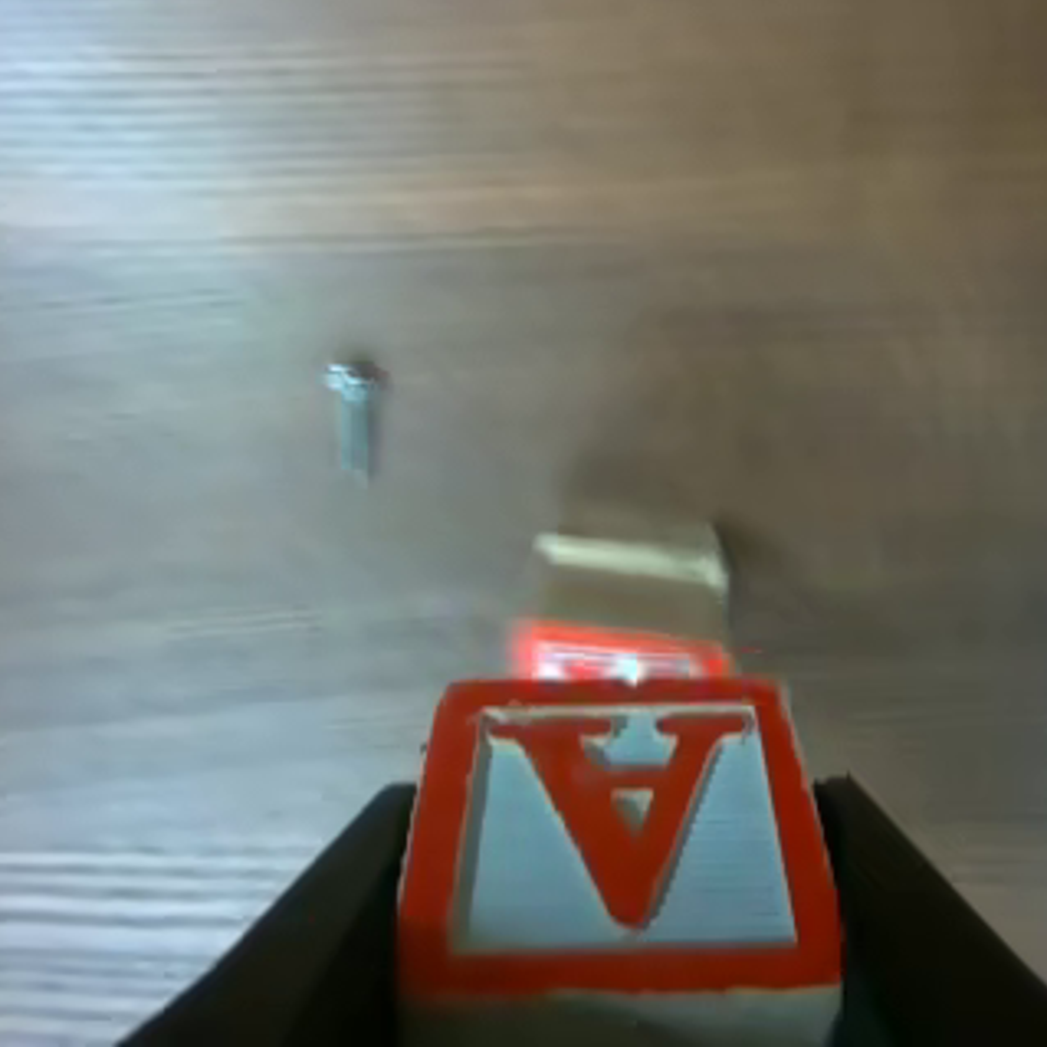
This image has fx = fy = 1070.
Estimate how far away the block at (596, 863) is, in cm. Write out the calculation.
Physical size ≈ 3.0 cm
Endpoints: (405, 863), (825, 863)
Size in the image = 825 - 405 = 420 px
Depth = focal length * physical size / size in the image = 1070 * 3.0 / 420 = 7.6 cm
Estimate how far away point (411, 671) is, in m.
0.22
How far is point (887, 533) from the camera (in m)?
0.21
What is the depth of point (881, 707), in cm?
21.8
